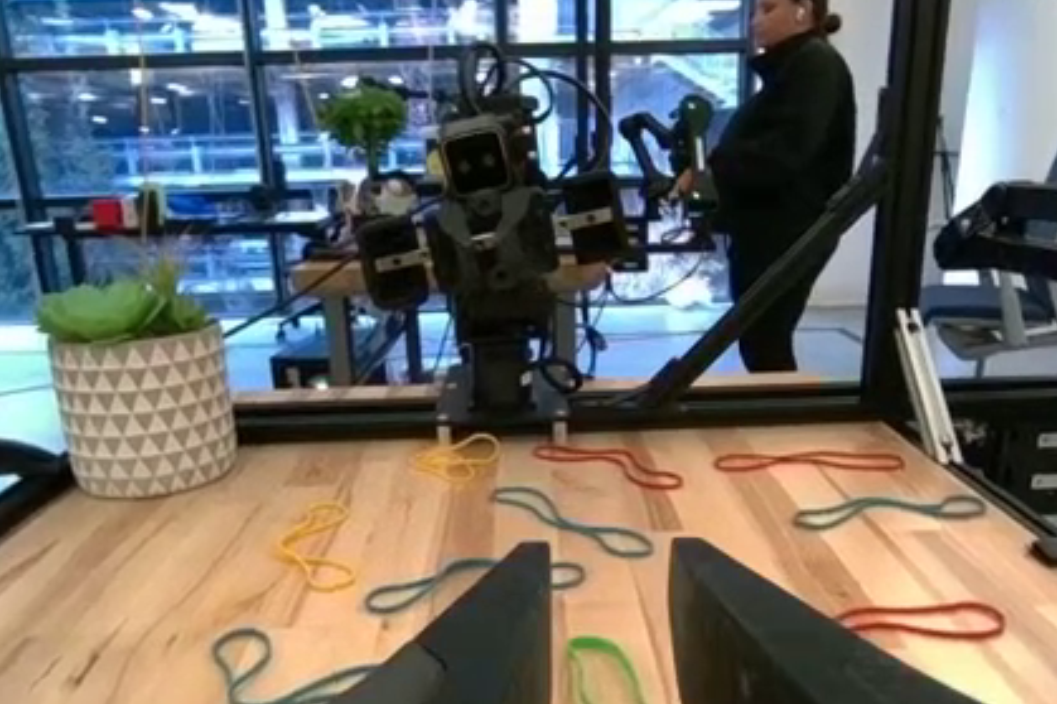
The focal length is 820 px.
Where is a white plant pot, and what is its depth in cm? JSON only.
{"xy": [142, 389], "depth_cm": 62.9}
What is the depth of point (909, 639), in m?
0.43
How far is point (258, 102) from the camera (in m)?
3.75
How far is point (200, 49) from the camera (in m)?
3.71
